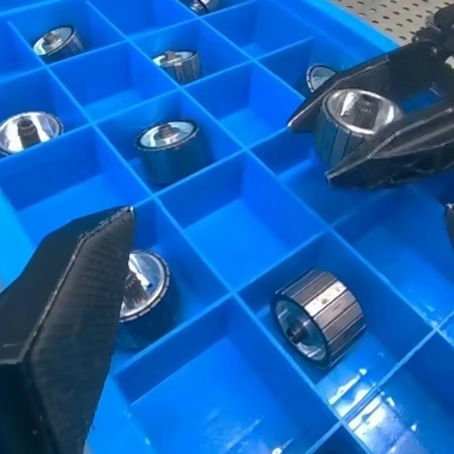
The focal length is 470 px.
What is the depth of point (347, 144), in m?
0.19
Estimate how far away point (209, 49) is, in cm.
30.0
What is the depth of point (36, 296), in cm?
6.7
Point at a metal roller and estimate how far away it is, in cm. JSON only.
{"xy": [319, 316], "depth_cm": 17.5}
